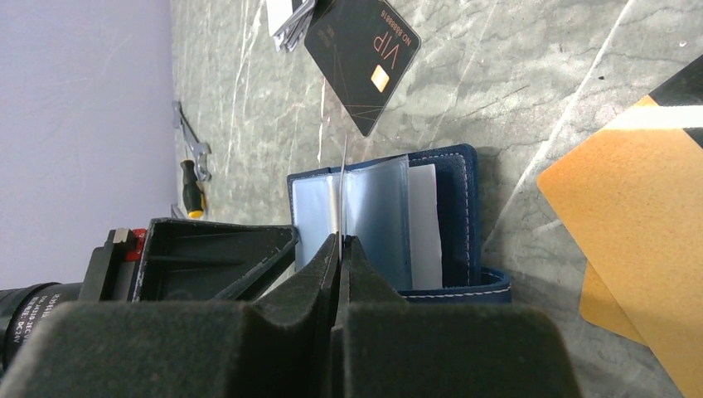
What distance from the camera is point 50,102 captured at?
0.546m

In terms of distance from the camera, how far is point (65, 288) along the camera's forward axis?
0.188m

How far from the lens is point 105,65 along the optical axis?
574 millimetres

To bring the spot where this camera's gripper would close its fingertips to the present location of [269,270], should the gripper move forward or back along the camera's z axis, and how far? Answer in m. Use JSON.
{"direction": "forward", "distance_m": 0.059}

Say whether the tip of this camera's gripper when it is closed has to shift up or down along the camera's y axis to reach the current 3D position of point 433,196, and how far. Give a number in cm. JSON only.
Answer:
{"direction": "up", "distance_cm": 1.9}

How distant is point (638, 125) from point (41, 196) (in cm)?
75.2

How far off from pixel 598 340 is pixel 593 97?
0.068m

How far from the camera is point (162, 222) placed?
0.666 ft

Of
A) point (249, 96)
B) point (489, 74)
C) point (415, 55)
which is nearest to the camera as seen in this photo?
point (489, 74)

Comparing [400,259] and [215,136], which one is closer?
[400,259]

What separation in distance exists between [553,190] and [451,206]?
1.34 inches

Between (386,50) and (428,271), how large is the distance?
0.099 m

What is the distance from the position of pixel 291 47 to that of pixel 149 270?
16.1 centimetres

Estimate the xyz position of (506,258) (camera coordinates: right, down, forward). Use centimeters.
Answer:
(5.1, 2.1, 12.2)

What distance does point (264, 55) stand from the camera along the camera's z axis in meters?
0.278

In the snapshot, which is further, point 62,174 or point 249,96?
point 62,174

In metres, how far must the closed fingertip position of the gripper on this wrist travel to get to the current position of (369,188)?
0.025

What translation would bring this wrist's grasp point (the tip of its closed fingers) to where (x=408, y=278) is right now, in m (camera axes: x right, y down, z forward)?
(0.025, 0.012, -0.011)

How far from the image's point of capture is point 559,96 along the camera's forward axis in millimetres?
104

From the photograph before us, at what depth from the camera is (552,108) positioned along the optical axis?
0.349 ft

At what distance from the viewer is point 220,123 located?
0.392 metres

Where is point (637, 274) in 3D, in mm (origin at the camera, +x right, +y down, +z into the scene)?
(71, 20, 91)

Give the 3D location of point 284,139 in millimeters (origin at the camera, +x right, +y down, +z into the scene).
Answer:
(-53, -41, 259)

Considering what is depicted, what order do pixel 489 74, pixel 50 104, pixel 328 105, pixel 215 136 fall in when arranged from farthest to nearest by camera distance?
pixel 50 104 > pixel 215 136 > pixel 328 105 > pixel 489 74

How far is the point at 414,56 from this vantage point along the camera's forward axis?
15.0cm

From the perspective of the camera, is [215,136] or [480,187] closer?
[480,187]

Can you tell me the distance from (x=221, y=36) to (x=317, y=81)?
0.693 feet
